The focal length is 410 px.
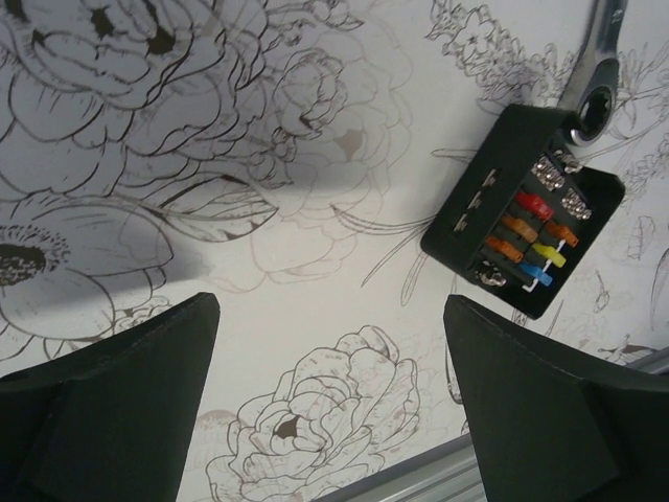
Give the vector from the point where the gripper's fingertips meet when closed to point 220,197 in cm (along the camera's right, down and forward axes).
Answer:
(-3.7, -3.9, 0.4)

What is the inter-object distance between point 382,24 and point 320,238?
8.9 centimetres

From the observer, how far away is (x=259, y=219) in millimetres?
165

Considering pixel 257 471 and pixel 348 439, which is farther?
pixel 348 439

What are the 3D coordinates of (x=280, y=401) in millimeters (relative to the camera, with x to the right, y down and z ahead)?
(-28, 77, 212)

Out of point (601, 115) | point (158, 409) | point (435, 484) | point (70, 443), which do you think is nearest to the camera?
point (70, 443)

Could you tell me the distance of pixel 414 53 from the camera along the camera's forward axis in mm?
167

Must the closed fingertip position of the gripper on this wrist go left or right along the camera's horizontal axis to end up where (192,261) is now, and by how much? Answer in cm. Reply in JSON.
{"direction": "left", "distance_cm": 4.9}

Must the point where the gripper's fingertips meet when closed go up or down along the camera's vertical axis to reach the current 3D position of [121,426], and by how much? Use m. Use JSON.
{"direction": "down", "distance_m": 0.018}

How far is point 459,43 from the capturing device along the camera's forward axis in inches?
6.88

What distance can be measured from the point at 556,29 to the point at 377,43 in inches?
4.06

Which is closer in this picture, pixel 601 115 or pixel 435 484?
pixel 601 115

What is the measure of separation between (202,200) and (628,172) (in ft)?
0.933

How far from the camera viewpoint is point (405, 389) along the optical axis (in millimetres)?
259

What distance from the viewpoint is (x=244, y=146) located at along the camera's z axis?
0.492ft

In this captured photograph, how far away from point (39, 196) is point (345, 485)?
248 mm

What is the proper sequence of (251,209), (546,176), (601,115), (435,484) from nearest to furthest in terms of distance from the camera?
(251,209), (546,176), (601,115), (435,484)

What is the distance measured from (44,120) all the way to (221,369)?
0.390ft

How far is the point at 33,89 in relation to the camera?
4.55 inches

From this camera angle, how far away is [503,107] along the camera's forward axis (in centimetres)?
20.1

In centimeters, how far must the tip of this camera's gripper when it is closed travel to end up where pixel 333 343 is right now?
7.0

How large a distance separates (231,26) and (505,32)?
4.93 inches

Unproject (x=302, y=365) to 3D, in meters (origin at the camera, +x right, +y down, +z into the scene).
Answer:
(-0.017, 0.058, 0.209)

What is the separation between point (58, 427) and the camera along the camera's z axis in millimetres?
66

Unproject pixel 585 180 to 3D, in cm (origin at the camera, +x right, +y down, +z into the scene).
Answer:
(14.0, -4.0, 22.6)

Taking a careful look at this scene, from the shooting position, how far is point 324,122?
0.161 metres

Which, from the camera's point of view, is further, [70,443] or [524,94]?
[524,94]
